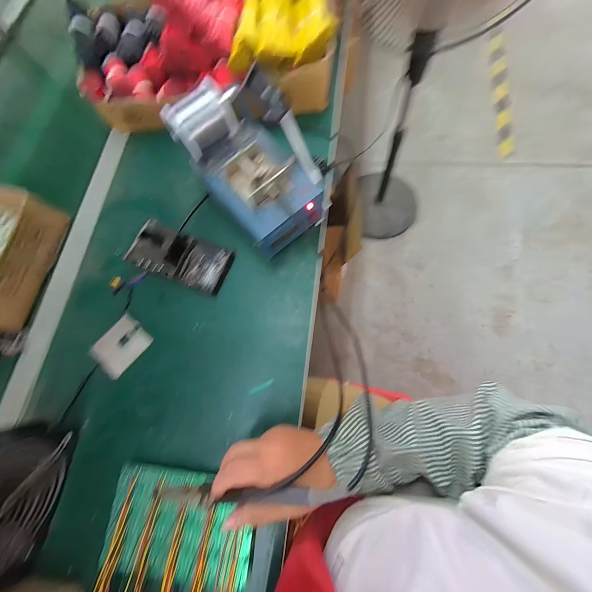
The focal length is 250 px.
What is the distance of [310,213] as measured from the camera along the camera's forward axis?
1.145 ft

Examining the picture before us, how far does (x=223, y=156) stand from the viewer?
1.179 ft

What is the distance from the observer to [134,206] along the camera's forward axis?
1.441 feet

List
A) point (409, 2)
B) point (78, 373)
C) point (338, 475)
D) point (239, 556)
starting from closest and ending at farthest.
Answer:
point (338, 475)
point (239, 556)
point (78, 373)
point (409, 2)

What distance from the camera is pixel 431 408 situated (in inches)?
10.78

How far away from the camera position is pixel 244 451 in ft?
0.797

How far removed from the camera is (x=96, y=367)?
0.367 metres

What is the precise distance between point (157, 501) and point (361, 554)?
0.248 metres

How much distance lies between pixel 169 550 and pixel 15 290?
1.395 feet

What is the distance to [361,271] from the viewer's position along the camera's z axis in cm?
111.3

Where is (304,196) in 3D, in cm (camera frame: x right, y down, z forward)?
(1.2, -13.4, 33.5)

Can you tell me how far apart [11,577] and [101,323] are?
0.299m

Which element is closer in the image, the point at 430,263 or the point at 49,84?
the point at 49,84

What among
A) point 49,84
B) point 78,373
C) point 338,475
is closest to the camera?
point 338,475

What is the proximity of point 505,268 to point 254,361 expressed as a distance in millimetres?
1294

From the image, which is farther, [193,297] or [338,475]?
[193,297]

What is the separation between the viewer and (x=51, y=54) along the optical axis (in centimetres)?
69.5

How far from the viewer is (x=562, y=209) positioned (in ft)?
3.577

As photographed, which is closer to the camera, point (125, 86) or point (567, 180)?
point (125, 86)

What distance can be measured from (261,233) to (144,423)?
1.018ft

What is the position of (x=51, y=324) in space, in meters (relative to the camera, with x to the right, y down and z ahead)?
(-0.401, 0.046, 0.407)

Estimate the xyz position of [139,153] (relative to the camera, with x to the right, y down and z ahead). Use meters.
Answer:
(-0.295, -0.271, 0.471)

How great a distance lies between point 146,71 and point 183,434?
588 mm
